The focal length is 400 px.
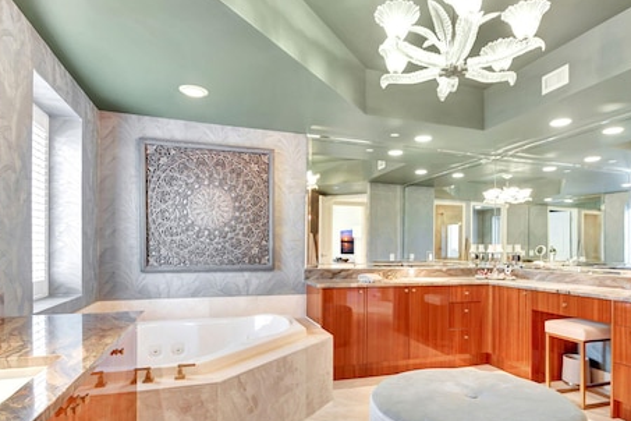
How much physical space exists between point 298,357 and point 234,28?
6.46 ft

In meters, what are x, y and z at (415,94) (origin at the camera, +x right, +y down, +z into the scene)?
(0.87, -0.99, 3.37)

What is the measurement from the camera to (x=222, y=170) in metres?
3.68

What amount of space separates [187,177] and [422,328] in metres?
2.48

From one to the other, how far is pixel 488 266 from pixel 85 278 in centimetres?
373

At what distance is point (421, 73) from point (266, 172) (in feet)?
6.36

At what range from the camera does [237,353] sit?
7.64ft

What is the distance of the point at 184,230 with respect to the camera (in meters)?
3.58

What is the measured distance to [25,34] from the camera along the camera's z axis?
208 centimetres

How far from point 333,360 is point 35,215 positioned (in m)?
2.35

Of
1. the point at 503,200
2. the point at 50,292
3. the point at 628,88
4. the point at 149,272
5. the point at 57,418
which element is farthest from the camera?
the point at 503,200

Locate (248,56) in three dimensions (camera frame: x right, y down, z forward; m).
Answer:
(-0.36, -0.86, 2.33)

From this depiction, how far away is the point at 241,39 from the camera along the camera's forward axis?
7.01 ft

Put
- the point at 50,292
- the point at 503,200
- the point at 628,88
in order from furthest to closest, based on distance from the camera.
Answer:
the point at 503,200, the point at 50,292, the point at 628,88

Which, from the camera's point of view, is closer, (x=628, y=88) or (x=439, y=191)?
(x=628, y=88)

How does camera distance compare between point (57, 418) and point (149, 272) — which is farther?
point (149, 272)

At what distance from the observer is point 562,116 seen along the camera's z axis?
306 cm

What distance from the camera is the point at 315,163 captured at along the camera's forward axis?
4008 millimetres

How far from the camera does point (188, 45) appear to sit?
2234 millimetres

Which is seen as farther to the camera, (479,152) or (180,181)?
(479,152)

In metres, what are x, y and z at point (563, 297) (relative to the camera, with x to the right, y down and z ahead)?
(1.93, 0.68, 2.90)

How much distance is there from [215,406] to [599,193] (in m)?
3.56

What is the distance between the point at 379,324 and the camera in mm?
3445
